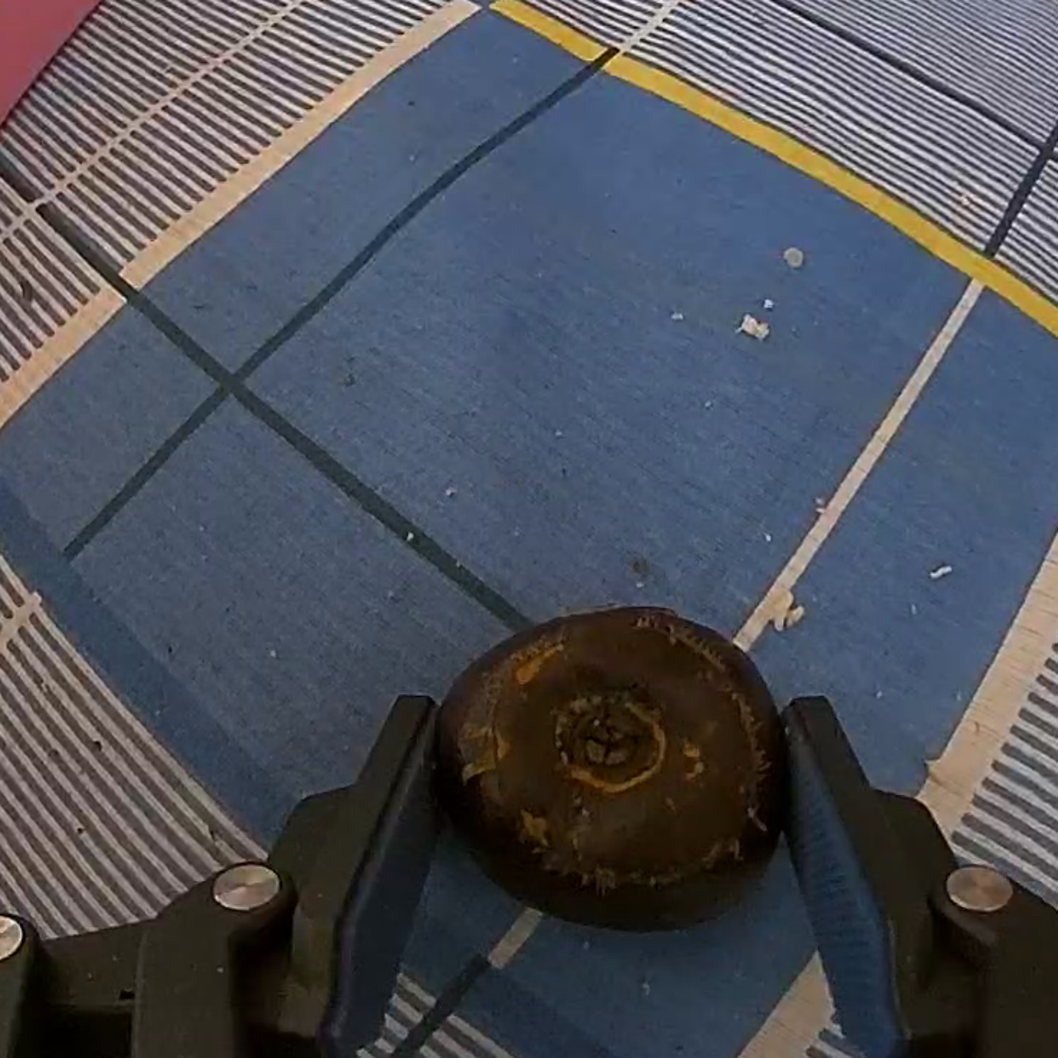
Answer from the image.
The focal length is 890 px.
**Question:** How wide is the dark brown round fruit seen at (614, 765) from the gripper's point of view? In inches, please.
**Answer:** 1.7 in

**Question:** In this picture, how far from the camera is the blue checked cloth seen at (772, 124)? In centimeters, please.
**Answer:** 17.5 cm

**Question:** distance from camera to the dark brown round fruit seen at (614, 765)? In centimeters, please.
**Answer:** 10.5 cm

